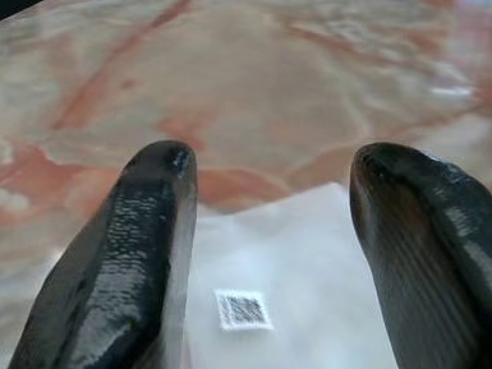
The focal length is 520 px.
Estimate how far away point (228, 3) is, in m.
0.458
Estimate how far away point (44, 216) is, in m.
0.223
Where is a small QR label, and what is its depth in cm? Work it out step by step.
Position in the image: (242, 309)
Opposite edges: (219, 310), (266, 310)
Size in pixels = 266 - 219 = 47 px
Physical size ≈ 1.6 cm
Distance from the camera = focal length × physical size / size in pixels = 520 × 1.6 / 47 = 17.7 cm
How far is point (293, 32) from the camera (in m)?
0.385
